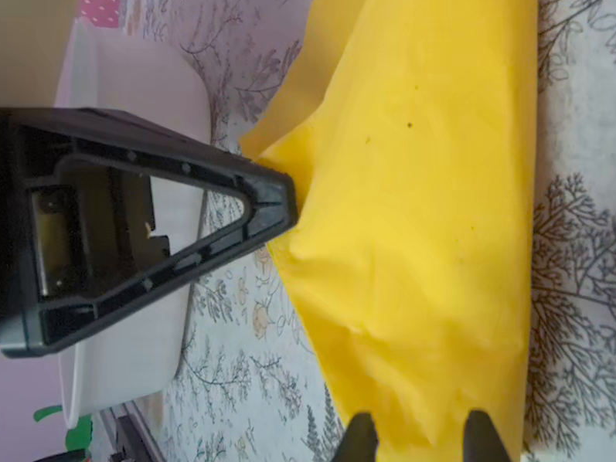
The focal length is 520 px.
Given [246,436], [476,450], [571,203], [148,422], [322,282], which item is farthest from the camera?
[148,422]

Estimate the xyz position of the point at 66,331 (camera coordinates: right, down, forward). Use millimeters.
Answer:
(-66, 25, 173)

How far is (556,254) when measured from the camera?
0.12 metres

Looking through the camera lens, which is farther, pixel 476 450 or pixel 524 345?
pixel 524 345

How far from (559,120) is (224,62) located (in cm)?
24.9

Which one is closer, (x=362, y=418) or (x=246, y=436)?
(x=362, y=418)

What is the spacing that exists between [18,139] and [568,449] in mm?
162

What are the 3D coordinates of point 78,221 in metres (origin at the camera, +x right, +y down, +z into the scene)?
(-0.065, -0.004, 0.173)

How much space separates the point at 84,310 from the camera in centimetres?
17.5

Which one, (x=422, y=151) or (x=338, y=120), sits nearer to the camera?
(x=422, y=151)

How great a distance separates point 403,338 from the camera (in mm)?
135

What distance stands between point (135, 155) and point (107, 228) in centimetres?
2.8

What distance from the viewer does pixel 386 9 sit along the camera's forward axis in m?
0.13

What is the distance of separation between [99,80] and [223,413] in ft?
0.62

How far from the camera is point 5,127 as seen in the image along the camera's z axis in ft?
0.54

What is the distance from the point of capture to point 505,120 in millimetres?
112

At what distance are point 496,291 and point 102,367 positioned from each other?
30.9 cm

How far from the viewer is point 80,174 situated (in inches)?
6.75

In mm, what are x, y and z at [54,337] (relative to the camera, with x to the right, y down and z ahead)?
(-69, 26, 173)

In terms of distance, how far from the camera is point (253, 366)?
0.29 m

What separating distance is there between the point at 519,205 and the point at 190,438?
0.33m

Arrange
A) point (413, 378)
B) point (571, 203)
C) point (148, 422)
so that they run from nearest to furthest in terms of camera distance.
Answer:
point (571, 203)
point (413, 378)
point (148, 422)

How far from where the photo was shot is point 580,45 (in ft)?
0.34
